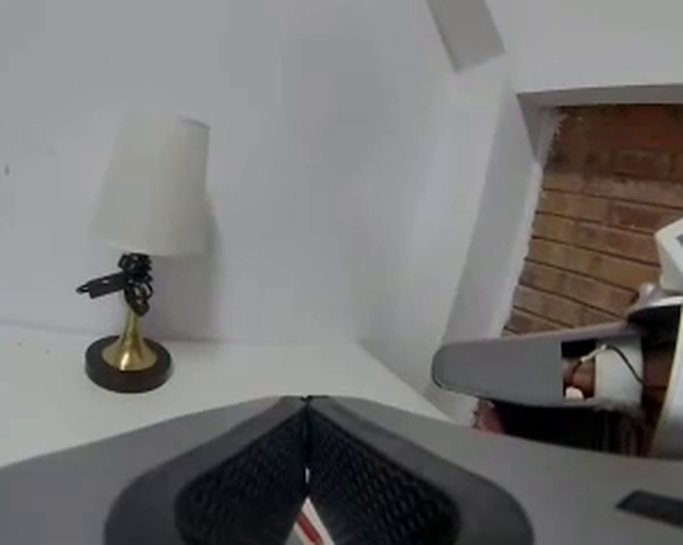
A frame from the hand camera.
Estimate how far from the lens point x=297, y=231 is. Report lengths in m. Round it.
Relative to the camera, point x=297, y=231 sits at a depth of 0.69 meters.
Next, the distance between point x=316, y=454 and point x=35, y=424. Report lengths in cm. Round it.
The Euclidean distance from point x=316, y=454 to point x=35, y=424 measures 43 centimeters.
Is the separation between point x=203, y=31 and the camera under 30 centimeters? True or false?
False.
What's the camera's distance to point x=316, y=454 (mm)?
Looking through the camera, point x=316, y=454 is about 101 millimeters away.
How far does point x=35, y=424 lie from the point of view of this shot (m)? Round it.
In camera coordinates, point x=35, y=424 has a depth of 0.31 meters.
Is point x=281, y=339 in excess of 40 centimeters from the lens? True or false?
True.
